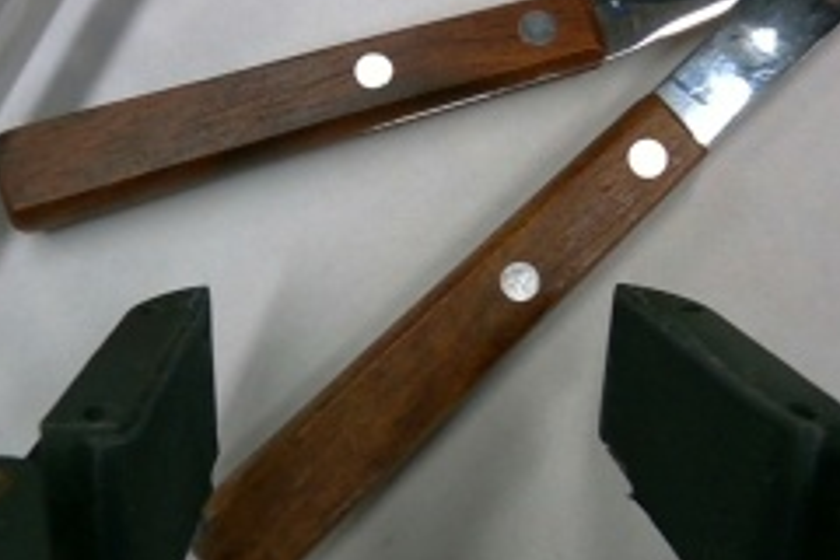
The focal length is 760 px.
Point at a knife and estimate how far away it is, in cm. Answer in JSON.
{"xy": [348, 442], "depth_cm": 11.2}
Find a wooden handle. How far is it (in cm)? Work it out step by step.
Pixel: (96, 159)
Opposite edges: (2, 187), (589, 13)
Apparent size = √((589 − 2)² + (187 − 13)²) = 612 px
Real size ≈ 9.6 cm
Distance = focal length × real size / apparent size = 760 × 9.6 / 612 = 11.9 cm
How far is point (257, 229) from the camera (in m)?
0.126
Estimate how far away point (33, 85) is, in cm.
13.0
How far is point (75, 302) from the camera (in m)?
0.125
